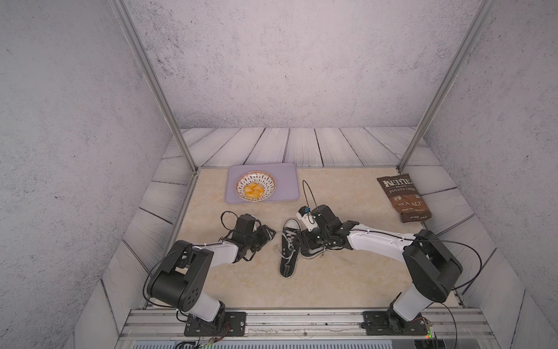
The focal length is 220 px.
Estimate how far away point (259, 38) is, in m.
0.797
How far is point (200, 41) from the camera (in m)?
0.799
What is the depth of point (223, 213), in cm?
76.5
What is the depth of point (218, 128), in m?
1.083
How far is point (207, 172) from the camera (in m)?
1.227
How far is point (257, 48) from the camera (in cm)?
81.9
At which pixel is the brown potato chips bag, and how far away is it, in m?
(411, 208), 1.021 m
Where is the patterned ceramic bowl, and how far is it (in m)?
(252, 185), 1.106 m
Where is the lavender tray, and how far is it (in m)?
(267, 181), 1.152 m
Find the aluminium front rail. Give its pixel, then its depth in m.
(260, 323), 0.757 m
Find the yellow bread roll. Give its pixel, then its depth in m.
(252, 190), 1.082 m
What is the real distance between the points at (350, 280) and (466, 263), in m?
0.441
